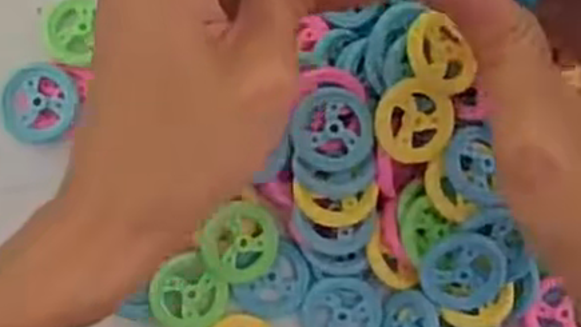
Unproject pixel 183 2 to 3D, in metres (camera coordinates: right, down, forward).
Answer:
(-0.028, -0.043, 0.240)

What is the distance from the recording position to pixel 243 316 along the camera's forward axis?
0.344m

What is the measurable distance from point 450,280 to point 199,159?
0.411ft

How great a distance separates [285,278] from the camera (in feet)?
1.128

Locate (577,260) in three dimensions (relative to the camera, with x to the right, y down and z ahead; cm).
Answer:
(8.0, 2.7, 26.3)

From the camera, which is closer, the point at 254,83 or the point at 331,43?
the point at 254,83

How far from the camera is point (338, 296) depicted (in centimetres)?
34.4

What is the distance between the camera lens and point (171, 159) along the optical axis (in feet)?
0.800

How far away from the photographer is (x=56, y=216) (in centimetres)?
25.3

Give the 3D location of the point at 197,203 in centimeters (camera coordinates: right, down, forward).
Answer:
(-2.5, 1.1, 24.5)

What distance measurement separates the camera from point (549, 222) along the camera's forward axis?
0.857ft

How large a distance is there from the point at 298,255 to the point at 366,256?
1.00 inches

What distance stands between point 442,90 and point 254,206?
0.264ft

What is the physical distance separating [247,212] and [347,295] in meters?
0.048

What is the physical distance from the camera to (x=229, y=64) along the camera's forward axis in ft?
0.800

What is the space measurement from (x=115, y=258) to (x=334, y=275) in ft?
0.387

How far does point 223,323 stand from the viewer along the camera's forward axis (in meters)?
0.343

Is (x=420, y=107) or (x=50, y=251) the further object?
(x=420, y=107)

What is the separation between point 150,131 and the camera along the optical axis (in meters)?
0.243

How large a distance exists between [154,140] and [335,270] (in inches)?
4.80

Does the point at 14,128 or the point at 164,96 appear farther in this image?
the point at 14,128
